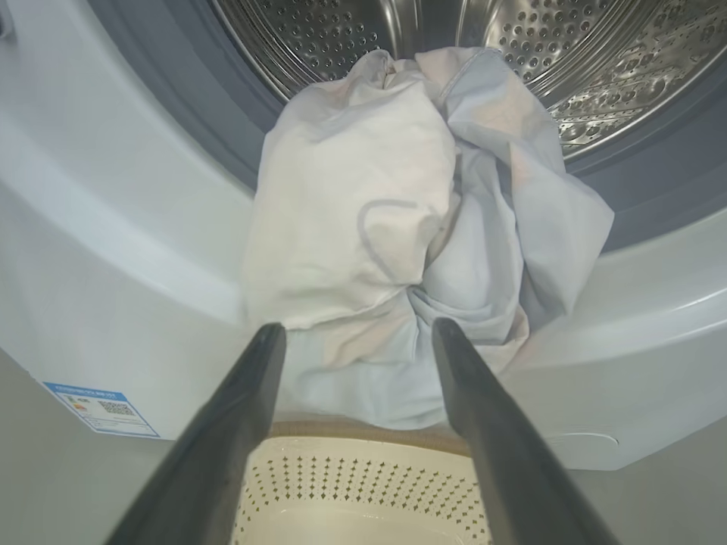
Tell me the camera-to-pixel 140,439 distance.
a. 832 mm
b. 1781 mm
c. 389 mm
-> c
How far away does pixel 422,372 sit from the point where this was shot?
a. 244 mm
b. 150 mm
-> b
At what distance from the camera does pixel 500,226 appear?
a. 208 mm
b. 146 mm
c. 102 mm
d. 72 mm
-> b
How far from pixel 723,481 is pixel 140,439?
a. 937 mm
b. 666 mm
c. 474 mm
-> b
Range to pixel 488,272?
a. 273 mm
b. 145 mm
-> b
